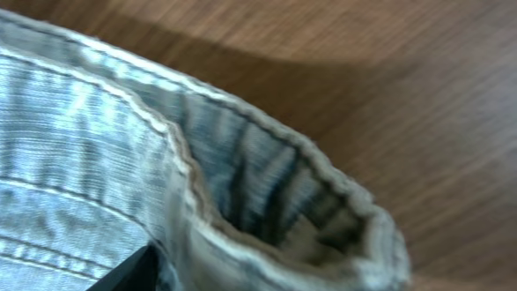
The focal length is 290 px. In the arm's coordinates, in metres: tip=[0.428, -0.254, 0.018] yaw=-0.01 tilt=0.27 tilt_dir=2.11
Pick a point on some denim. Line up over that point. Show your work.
Denim: at (244, 194)
Going straight down, the gripper lands at: (232, 260)
Offset right in the picture ≈ 0.003 m
Offset up in the picture ≈ 0.021 m
Picture right, in the arm's axes = (cos(yaw), sin(yaw)) = (cos(-0.01), sin(-0.01)) = (1.000, -0.010)
Picture up, in the arm's axes = (-sin(yaw), cos(yaw)) = (0.010, 1.000)
Move = offset right · picture right + offset up · picture up = 0.003 · (1.000, -0.010) + 0.021 · (0.010, 1.000) = (0.003, 0.021) m
New position = tip + move = (0.428, -0.254) + (0.003, 0.021) = (0.431, -0.233) m
Distance to move = √(0.003² + 0.021²) = 0.021 m
Lined up already (within 0.02 m)? 0.021 ≥ 0.02, so no
